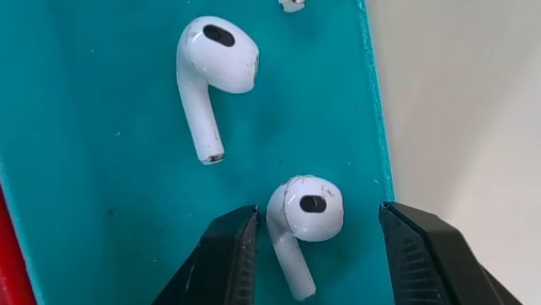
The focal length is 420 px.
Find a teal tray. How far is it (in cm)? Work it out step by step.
Position in the image: (78, 12)
Endpoints: (3, 187), (387, 153)
Span in pixels = √((387 - 3)² + (187 - 153)²) = 386 px
Actual span ≈ 8.4 cm
Depth = focal length · actual span / span in pixels = 420 · 8.4 / 386 = 9.1 cm
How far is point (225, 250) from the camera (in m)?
0.07
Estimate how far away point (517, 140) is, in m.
0.12
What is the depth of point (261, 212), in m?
0.11
